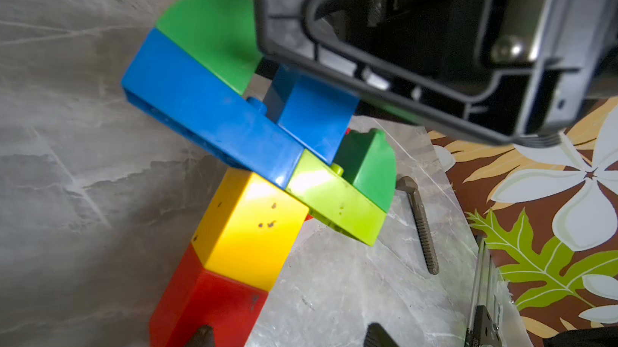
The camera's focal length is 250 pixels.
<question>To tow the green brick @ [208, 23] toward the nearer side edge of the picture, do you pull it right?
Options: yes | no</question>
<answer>no</answer>
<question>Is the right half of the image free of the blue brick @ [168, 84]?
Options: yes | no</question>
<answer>yes</answer>
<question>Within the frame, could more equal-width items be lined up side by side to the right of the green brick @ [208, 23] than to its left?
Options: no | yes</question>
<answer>yes</answer>
